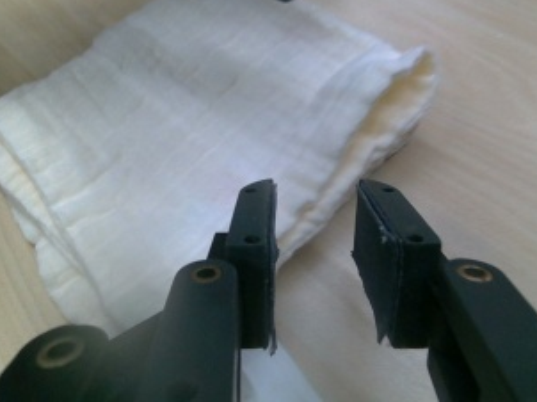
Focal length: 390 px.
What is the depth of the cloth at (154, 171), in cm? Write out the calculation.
Actual size ≈ 15.1 cm
Edge pixels: (35, 248), (369, 34)
Size in pixels = √((369 − 35)² + (248 − 34)²) = 397 px
Distance = focal length × actual size ÷ size in pixels = 390 × 15.1 ÷ 397 = 14.8 cm
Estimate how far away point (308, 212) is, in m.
0.132
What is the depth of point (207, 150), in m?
0.144
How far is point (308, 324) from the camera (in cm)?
12.5
